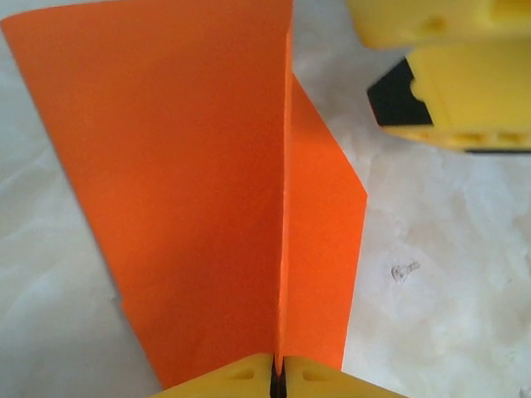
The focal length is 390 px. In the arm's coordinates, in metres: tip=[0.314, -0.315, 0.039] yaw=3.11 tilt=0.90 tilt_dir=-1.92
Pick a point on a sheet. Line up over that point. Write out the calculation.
Sheet: at (204, 180)
Spot straight below the gripper: (248, 376)
Offset right in the image ≈ -0.018 m
Offset up in the image ≈ 0.060 m
Image right, in the arm's axes = (cos(yaw), sin(yaw)) = (cos(3.11), sin(3.11)) = (-1.000, 0.032)
Image up, in the arm's axes = (-sin(yaw), cos(yaw)) = (-0.032, -1.000)
Move = offset right · image right + offset up · image up = -0.018 · (-1.000, 0.032) + 0.060 · (-0.032, -1.000) = (0.016, -0.061) m
New position = tip + move = (0.314, -0.315) + (0.016, -0.061) = (0.330, -0.376) m
Distance to move = √(0.016² + (-0.061)²) = 0.063 m
Lined up before moving (within 0.02 m)? 0.063 ≥ 0.02, so no
